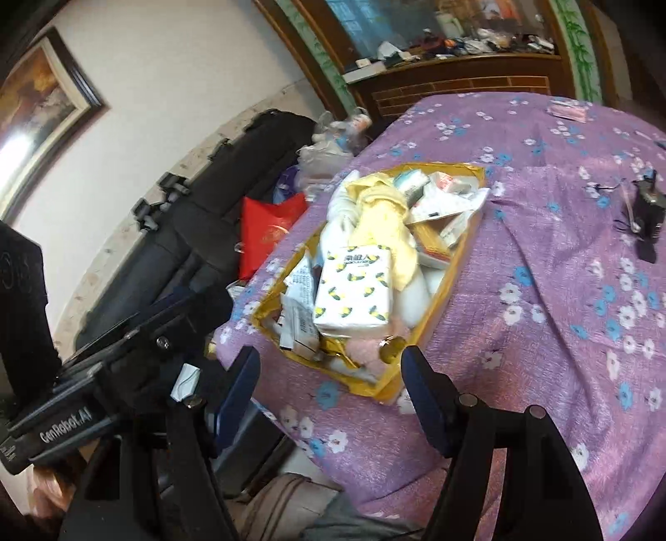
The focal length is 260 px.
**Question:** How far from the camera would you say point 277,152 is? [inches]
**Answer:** roughly 47.6 inches

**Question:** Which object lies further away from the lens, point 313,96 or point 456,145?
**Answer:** point 313,96

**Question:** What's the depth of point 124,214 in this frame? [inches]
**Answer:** roughly 36.3 inches

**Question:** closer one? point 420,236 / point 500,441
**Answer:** point 500,441

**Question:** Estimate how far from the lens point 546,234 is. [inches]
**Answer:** roughly 7.9 inches

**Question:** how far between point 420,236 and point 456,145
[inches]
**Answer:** roughly 11.5 inches

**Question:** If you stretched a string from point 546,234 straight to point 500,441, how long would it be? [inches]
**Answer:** roughly 9.8 inches

